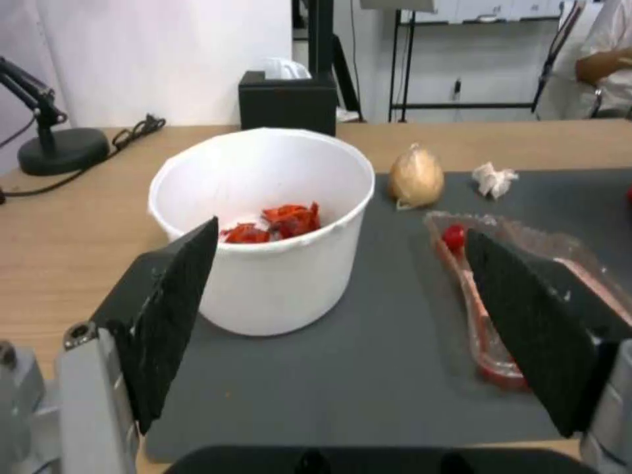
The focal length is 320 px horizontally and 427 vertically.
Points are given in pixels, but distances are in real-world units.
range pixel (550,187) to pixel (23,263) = 30 inches
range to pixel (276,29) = 29 inches
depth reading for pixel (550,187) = 21 inches
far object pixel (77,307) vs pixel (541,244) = pixel (541,244)
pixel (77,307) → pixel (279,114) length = 18 inches
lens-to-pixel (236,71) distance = 30 inches
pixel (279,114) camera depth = 26 inches
